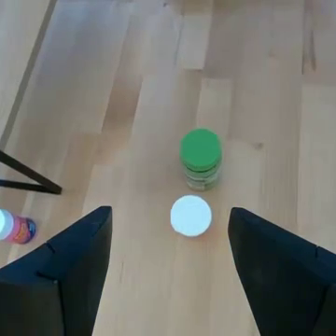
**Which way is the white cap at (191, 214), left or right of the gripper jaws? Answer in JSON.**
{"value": "right"}

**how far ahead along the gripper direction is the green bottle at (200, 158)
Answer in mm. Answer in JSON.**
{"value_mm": 217}

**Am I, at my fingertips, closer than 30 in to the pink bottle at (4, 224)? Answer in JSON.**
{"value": true}

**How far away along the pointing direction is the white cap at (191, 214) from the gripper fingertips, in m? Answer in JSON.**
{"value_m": 0.210}

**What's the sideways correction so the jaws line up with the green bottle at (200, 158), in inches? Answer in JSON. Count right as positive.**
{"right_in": 1.9}

